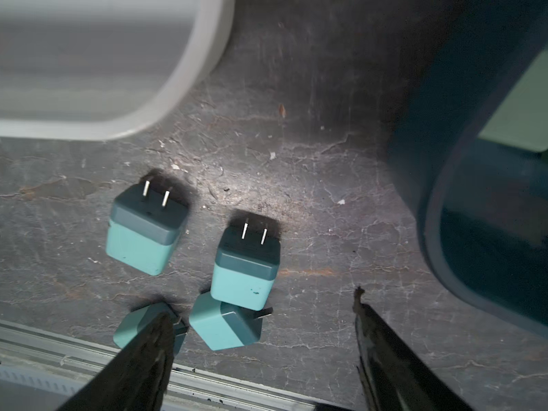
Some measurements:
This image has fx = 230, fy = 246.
Query: From this vantage point, how far off is the spot at pixel (56, 290) in inches? Reply in plain English.
Result: Looks like 8.2in.
Query: If I'm looking through this camera, how far away is the spot at pixel (445, 162) in inches? Reply in plain English.
Result: I'd estimate 3.0in.
Query: What depth would a depth sensor at the camera report for the spot at pixel (210, 279) in inches? Reply in plain English.
Result: The spot at pixel (210, 279) sits about 7.5in away.
Query: What is the depth value of the spot at pixel (112, 373) in inches? Reply in plain English.
Result: Estimated at 2.6in.
Query: Please tell me whether the spot at pixel (361, 282) or the spot at pixel (135, 234) is farther from the camera. Reply in plain English.
Result: My answer is the spot at pixel (361, 282).
Query: What's the camera's distance to the spot at pixel (520, 234) in inches? Reply in plain English.
Result: Roughly 6.2in from the viewpoint.
Query: If you stretched a string from the spot at pixel (445, 162) straight to the spot at pixel (135, 234), how long would it be in inches? Reply in plain English.
Result: Somewhere around 6.3in.
